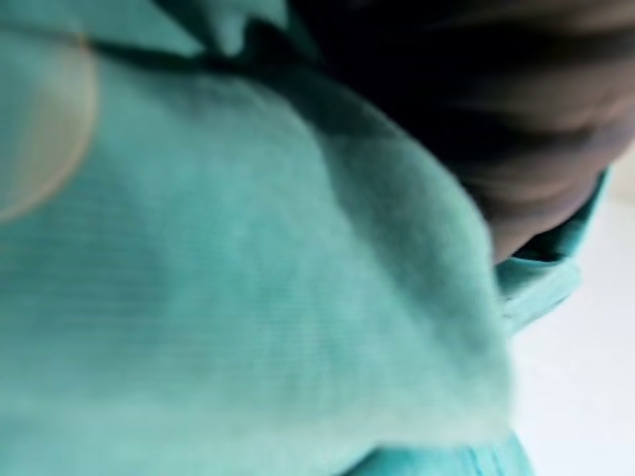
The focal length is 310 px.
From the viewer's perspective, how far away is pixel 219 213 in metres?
0.046

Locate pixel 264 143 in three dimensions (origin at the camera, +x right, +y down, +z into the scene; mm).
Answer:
(-10, -19, 54)

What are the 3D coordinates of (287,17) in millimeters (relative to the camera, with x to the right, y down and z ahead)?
(-7, -46, 60)

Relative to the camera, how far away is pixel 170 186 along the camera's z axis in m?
0.044

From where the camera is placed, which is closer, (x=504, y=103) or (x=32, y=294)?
(x=32, y=294)

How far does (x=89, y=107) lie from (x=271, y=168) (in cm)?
2.6

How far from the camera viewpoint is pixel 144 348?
3.8 cm

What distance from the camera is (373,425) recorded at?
0.053 meters

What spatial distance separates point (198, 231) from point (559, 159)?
0.077m

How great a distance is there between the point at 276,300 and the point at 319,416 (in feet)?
0.063

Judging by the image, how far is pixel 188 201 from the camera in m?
0.045

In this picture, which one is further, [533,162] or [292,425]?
[533,162]

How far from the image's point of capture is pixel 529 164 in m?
0.070

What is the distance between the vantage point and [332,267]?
2.08 inches

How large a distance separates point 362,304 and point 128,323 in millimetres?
34

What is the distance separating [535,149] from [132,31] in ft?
0.259

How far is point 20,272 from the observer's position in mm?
35

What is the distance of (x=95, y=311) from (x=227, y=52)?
0.161 ft

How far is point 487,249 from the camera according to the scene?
0.224ft

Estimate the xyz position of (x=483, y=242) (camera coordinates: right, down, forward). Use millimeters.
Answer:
(34, -3, 66)
